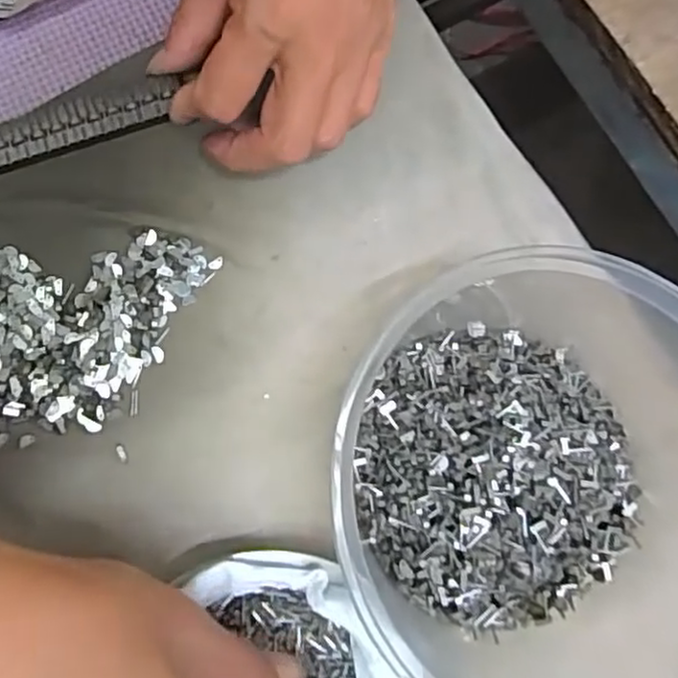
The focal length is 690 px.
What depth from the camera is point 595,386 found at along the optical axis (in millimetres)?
289

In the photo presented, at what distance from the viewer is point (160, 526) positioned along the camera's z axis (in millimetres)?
263

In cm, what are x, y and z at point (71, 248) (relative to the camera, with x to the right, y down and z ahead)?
(-10.8, -3.6, 26.0)

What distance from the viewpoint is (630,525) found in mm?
284

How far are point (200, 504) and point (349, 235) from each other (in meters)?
0.120

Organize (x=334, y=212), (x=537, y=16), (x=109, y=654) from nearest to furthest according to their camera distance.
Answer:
(x=109, y=654) → (x=334, y=212) → (x=537, y=16)

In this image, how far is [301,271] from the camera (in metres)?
0.281

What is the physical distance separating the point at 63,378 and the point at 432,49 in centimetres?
21.6

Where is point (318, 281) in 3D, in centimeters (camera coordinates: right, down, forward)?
(-1.0, -2.5, 28.3)

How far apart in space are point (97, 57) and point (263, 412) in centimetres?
16.6

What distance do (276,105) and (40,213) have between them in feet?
0.347

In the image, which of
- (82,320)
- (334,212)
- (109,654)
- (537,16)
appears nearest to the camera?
(109,654)

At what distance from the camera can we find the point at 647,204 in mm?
384

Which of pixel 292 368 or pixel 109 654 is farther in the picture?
pixel 292 368

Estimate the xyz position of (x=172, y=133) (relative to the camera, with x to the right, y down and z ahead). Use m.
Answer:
(-0.070, -0.086, 0.270)

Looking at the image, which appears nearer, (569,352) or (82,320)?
(82,320)

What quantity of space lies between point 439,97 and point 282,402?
15.2cm

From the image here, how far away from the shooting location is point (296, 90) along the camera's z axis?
0.760 ft

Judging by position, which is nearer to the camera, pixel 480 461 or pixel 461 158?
pixel 480 461

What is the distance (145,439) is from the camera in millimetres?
264

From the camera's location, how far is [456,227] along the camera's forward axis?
0.970ft

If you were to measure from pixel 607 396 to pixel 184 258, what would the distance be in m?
0.170

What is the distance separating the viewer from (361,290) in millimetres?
287
